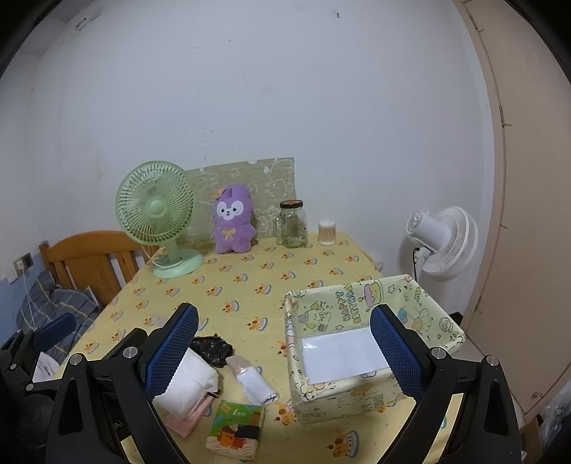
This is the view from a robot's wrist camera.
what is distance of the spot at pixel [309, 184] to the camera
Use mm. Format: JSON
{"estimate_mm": 743}
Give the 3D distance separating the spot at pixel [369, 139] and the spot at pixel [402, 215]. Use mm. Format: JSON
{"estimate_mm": 333}
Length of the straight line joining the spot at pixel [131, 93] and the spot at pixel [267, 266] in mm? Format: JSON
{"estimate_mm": 854}
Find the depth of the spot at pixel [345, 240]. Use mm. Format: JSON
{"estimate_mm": 717}
